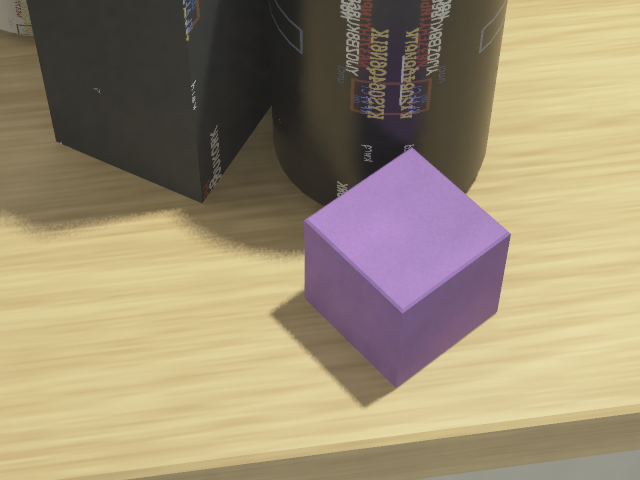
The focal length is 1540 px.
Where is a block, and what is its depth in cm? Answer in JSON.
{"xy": [404, 265], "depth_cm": 46.6}
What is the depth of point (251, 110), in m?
0.544
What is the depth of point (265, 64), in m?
0.539
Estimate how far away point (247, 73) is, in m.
0.526
